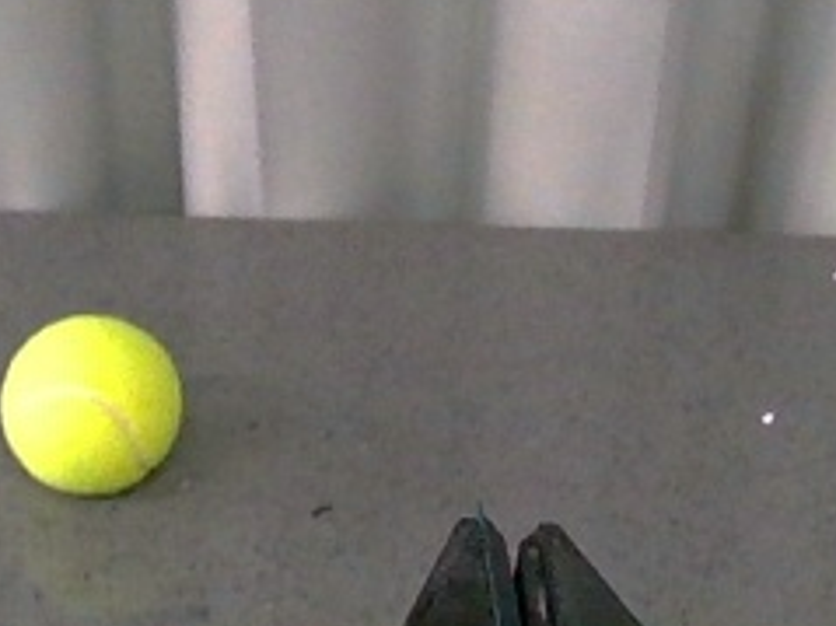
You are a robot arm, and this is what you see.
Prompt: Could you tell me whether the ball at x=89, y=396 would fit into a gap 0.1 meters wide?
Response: yes

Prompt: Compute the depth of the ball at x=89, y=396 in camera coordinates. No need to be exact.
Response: 0.51 meters

